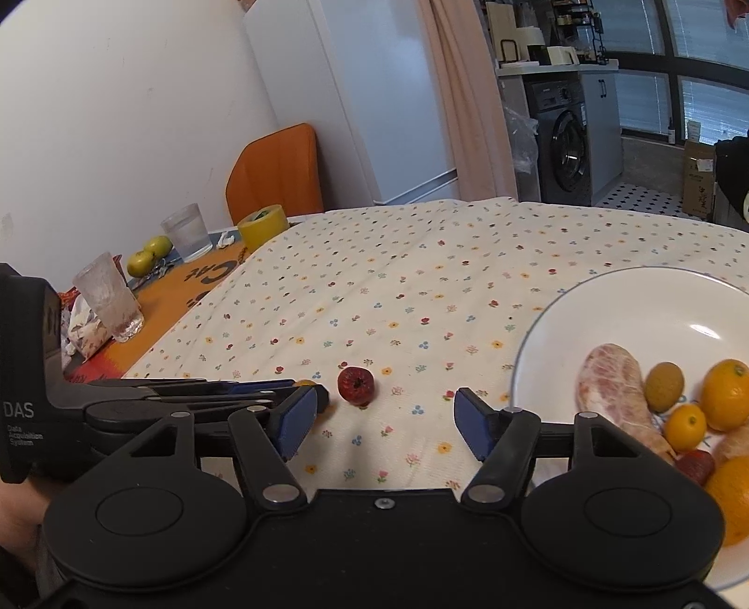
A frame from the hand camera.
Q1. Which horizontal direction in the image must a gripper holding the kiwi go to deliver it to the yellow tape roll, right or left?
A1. left

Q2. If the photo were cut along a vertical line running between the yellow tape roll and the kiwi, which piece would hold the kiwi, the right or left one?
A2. right

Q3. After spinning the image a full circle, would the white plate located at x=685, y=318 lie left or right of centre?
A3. right

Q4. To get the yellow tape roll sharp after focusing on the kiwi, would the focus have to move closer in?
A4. no

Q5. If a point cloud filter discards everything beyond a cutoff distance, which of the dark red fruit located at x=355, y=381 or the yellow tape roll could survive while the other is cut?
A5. the dark red fruit

